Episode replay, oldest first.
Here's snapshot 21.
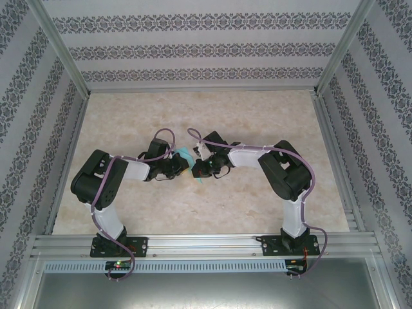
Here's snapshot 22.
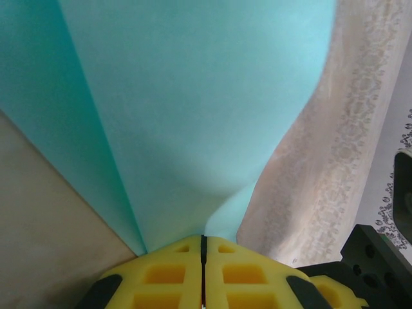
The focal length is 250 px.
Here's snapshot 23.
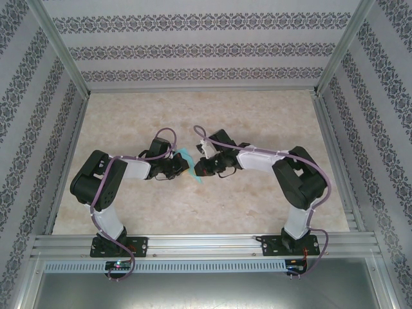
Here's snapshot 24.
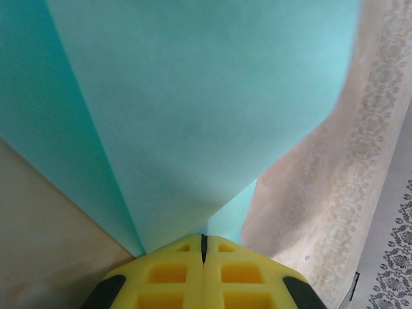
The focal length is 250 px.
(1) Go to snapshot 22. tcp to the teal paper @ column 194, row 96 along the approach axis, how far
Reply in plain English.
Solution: For the fingertips to be even with the teal paper @ column 194, row 96, the arm must advance 0.9 centimetres.
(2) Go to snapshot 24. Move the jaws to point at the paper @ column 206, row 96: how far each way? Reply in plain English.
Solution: Depth aside, aligning with the paper @ column 206, row 96 needs a move of 0.1 centimetres to the right and 5.4 centimetres up.
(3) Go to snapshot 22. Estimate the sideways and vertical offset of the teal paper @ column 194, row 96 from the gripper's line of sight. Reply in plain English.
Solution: Aligning the claw with the teal paper @ column 194, row 96 in the end effector's frame takes 0.3 centimetres to the left and 5.4 centimetres up.
